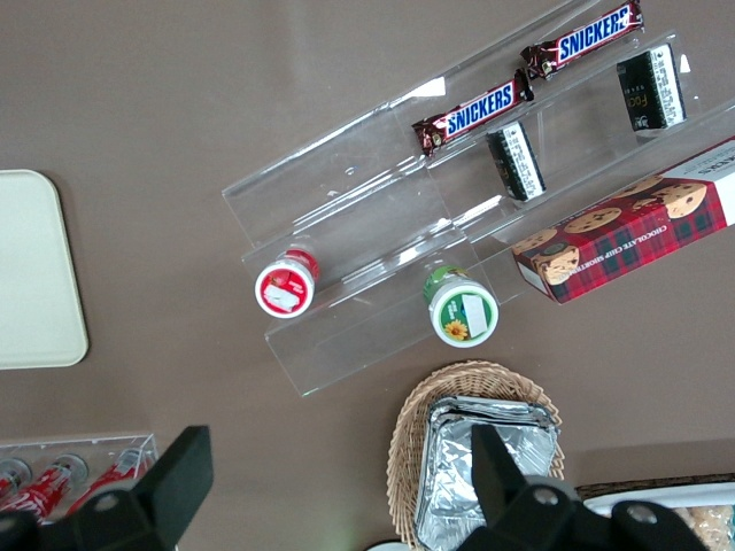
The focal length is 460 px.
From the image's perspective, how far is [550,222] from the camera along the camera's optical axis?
58.2 centimetres

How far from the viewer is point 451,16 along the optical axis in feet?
1.74

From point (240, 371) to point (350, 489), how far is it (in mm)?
240

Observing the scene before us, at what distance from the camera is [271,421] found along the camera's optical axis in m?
0.64

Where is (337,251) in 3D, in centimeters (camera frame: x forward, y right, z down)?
(58.6, -4.8, -2.6)

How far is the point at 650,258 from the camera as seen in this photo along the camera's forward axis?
382 mm

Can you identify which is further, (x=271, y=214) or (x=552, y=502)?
(x=271, y=214)

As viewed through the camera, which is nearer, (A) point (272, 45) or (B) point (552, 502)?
(B) point (552, 502)

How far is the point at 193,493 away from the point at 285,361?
411mm

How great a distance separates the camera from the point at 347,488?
2.195ft

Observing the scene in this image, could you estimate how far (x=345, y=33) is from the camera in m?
0.53

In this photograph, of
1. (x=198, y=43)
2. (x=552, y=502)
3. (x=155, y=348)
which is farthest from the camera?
(x=155, y=348)

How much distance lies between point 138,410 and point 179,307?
16.8 centimetres

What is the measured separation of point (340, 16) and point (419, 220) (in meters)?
0.26

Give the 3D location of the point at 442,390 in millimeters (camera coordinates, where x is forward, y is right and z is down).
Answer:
(615, 92, 161)

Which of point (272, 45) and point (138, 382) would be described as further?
point (138, 382)

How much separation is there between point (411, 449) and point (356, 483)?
4.25 inches

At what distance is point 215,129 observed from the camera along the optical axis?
1.805 feet

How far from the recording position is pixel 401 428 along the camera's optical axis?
0.61 meters

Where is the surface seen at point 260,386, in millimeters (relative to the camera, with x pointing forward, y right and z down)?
(630, -158, 158)

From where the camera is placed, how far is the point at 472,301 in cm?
36.8

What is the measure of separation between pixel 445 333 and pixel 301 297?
5.22 inches

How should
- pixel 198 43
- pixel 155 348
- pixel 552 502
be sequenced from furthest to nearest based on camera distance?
pixel 155 348
pixel 198 43
pixel 552 502
